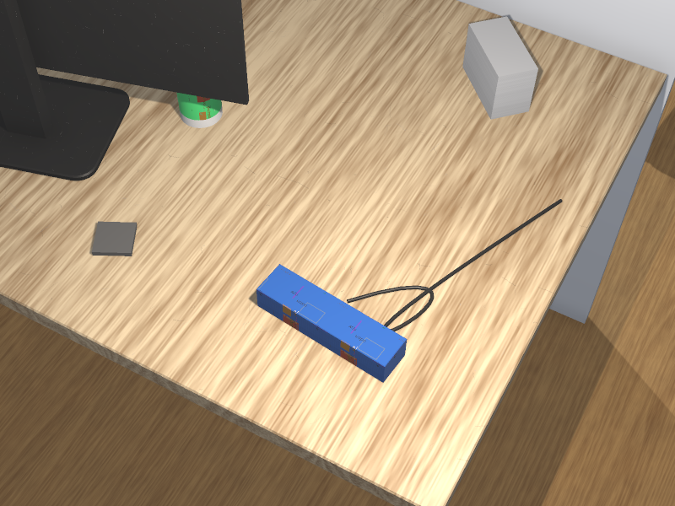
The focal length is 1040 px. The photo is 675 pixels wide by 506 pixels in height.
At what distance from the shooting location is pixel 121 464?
1.83 m

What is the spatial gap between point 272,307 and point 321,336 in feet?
0.24

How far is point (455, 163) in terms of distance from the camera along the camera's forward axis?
138.5cm

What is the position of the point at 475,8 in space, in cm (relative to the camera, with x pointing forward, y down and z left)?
(157.6, -37.1, -20.9)

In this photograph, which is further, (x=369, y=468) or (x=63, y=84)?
(x=63, y=84)

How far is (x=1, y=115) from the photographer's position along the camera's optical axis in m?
1.42

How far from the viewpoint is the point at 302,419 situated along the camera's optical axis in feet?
3.78

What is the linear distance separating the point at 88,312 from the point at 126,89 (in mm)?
376

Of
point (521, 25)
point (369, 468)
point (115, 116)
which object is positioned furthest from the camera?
point (521, 25)

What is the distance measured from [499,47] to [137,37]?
1.596 feet

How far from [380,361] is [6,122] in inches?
24.11

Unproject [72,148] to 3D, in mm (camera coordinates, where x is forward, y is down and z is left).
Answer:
(1379, -138, 352)

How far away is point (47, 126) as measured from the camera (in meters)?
1.39

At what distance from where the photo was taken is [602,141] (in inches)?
55.61

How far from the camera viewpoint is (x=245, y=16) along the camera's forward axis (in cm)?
155.8

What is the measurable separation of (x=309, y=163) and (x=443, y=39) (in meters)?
0.31

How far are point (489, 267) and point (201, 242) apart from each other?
14.15 inches

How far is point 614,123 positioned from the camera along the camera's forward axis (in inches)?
56.41

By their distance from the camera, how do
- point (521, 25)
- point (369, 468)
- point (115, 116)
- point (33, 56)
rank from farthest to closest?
1. point (521, 25)
2. point (115, 116)
3. point (33, 56)
4. point (369, 468)

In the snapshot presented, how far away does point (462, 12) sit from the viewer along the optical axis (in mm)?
1570

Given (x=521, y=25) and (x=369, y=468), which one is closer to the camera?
(x=369, y=468)

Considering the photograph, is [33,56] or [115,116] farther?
[115,116]

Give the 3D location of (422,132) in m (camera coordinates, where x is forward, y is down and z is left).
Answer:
(1.418, -0.164, -0.116)
